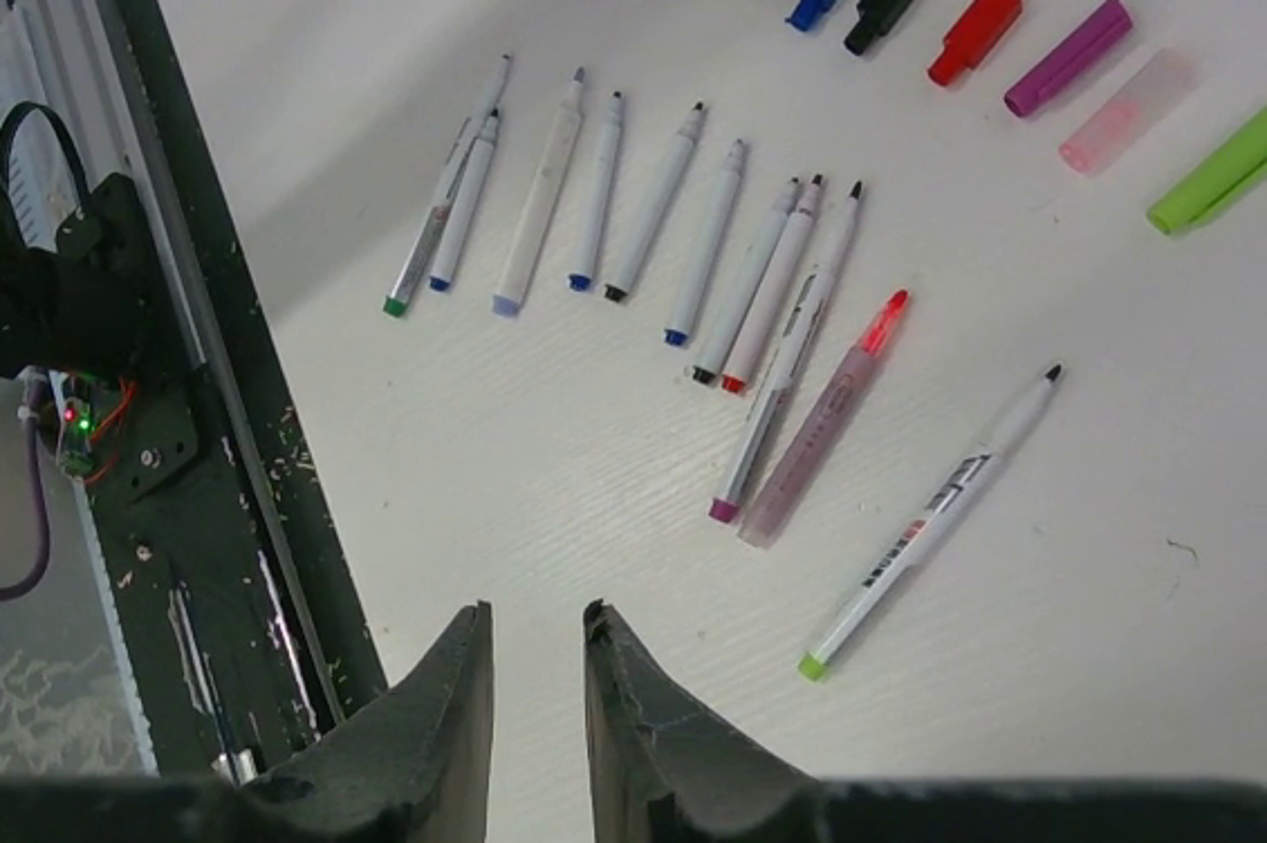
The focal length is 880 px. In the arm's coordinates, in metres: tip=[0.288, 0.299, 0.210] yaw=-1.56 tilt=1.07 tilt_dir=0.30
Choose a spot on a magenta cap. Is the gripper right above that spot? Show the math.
Magenta cap: pixel (1104, 28)
Spot straight below the gripper: (789, 613)
Offset right in the image: about 0.110 m
Offset up in the image: about 0.189 m
Image right, in the arm's axes = (cos(yaw), sin(yaw)) = (cos(-1.56), sin(-1.56)) = (0.011, -1.000)
Image up, in the arm's axes = (-sin(yaw), cos(yaw)) = (1.000, 0.011)
Move = offset right * image right + offset up * image up = 0.110 * (0.011, -1.000) + 0.189 * (1.000, 0.011) = (0.190, -0.108) m
New position = tip + move = (0.288, 0.299) + (0.190, -0.108) = (0.478, 0.191) m
Distance to move = sqrt(0.190^2 + (-0.108)^2) = 0.219 m
Lined up (within 0.02 m)? 0.219 >= 0.02, so no
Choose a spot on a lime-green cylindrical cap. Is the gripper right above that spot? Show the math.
Lime-green cylindrical cap: pixel (1229, 173)
Spot straight below the gripper: (789, 613)
Offset right in the image: about 0.139 m
Offset up in the image: about 0.134 m
Image right, in the arm's axes = (cos(yaw), sin(yaw)) = (cos(-1.56), sin(-1.56)) = (0.011, -1.000)
Image up, in the arm's axes = (-sin(yaw), cos(yaw)) = (1.000, 0.011)
Move = offset right * image right + offset up * image up = 0.139 * (0.011, -1.000) + 0.134 * (1.000, 0.011) = (0.136, -0.138) m
New position = tip + move = (0.288, 0.299) + (0.136, -0.138) = (0.424, 0.161) m
Distance to move = sqrt(0.136^2 + (-0.138)^2) = 0.194 m
Lined up (within 0.02 m)? 0.194 >= 0.02, so no
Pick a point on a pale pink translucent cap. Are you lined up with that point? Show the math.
Pale pink translucent cap: pixel (1155, 90)
Spot straight below the gripper: (789, 613)
Offset right in the image: about 0.124 m
Offset up in the image: about 0.168 m
Image right, in the arm's axes = (cos(yaw), sin(yaw)) = (cos(-1.56), sin(-1.56)) = (0.011, -1.000)
Image up, in the arm's axes = (-sin(yaw), cos(yaw)) = (1.000, 0.011)
Move = offset right * image right + offset up * image up = 0.124 * (0.011, -1.000) + 0.168 * (1.000, 0.011) = (0.169, -0.122) m
New position = tip + move = (0.288, 0.299) + (0.169, -0.122) = (0.457, 0.177) m
Distance to move = sqrt(0.169^2 + (-0.122)^2) = 0.208 m
Lined up (within 0.02 m)? 0.208 >= 0.02, so no
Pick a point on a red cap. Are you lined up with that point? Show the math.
Red cap: pixel (990, 16)
Spot straight below the gripper: (789, 613)
Offset right in the image: about 0.078 m
Offset up in the image: about 0.203 m
Image right, in the arm's axes = (cos(yaw), sin(yaw)) = (cos(-1.56), sin(-1.56)) = (0.011, -1.000)
Image up, in the arm's axes = (-sin(yaw), cos(yaw)) = (1.000, 0.011)
Move = offset right * image right + offset up * image up = 0.078 * (0.011, -1.000) + 0.203 * (1.000, 0.011) = (0.204, -0.076) m
New position = tip + move = (0.288, 0.299) + (0.204, -0.076) = (0.492, 0.223) m
Distance to move = sqrt(0.204^2 + (-0.076)^2) = 0.218 m
Lined up (within 0.02 m)? 0.218 >= 0.02, so no
